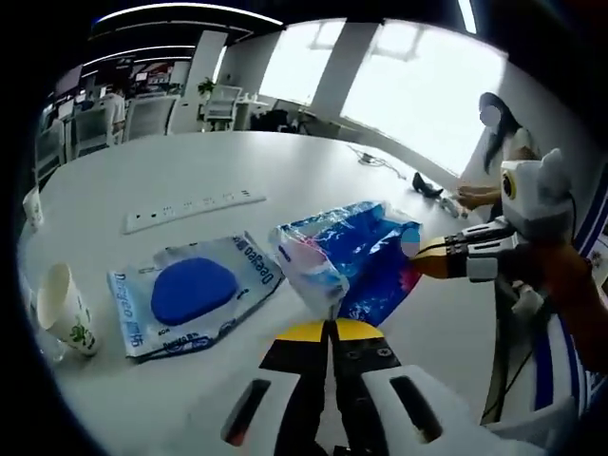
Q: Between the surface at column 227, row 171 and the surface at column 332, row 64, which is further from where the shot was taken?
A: The surface at column 332, row 64
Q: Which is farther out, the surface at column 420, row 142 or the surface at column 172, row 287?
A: The surface at column 420, row 142
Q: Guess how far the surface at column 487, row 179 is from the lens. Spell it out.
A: One thousand five hundred millimetres
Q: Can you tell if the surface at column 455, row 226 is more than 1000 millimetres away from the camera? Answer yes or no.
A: No
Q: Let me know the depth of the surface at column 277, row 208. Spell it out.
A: Three hundred eighty-eight millimetres
